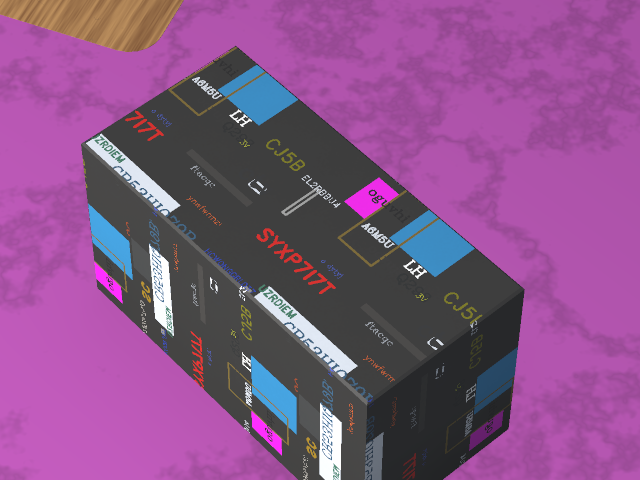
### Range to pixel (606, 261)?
approximately 76.6 centimeters

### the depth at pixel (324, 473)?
approximately 69.3 centimeters

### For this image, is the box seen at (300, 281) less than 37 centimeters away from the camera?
no

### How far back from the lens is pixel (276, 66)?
approximately 81.8 centimeters

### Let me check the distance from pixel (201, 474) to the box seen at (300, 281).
approximately 7.9 centimeters

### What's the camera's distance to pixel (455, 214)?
approximately 77.7 centimeters

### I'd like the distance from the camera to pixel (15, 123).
approximately 80.2 centimeters

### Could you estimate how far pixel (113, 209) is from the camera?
approximately 71.1 centimeters

